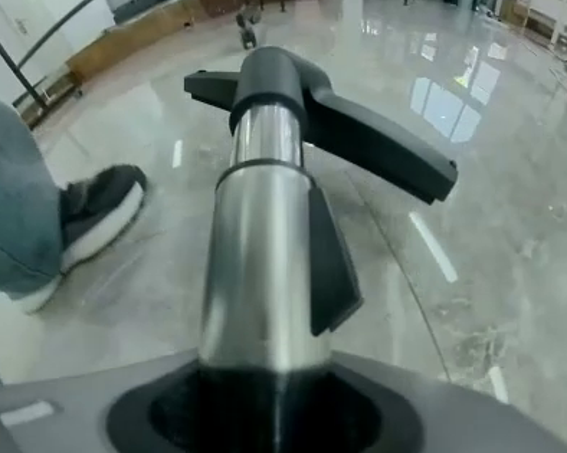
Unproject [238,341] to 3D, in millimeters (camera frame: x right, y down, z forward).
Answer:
(-14, 37, 64)

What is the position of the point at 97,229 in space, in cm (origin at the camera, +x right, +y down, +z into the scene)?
(-20.0, 0.1, 18.8)

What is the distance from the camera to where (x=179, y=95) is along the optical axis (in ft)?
1.290

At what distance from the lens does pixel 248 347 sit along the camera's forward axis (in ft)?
0.205

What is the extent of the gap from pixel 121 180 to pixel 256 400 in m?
0.269

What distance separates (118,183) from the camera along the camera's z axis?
0.704 feet

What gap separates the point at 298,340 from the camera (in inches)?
2.56

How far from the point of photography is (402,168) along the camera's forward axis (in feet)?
0.366

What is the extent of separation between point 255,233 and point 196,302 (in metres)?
0.112

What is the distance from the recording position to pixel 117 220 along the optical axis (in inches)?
7.94

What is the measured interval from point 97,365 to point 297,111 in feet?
0.836

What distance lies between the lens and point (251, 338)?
6.3cm

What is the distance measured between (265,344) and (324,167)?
17.9cm

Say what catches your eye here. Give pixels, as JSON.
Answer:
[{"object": "nozzle", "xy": [317, 122]}, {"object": "wand", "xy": [253, 261]}]

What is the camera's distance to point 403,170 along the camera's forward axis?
0.111 meters
